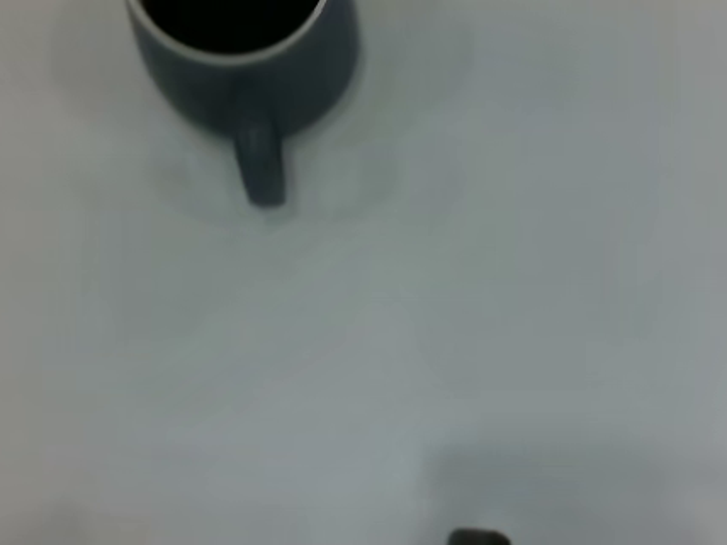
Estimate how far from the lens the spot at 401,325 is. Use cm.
45 cm
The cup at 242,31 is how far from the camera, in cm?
43 cm
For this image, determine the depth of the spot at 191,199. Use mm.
462 mm
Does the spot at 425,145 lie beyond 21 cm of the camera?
yep
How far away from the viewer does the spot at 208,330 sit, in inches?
18 in
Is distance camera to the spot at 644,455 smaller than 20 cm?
nope
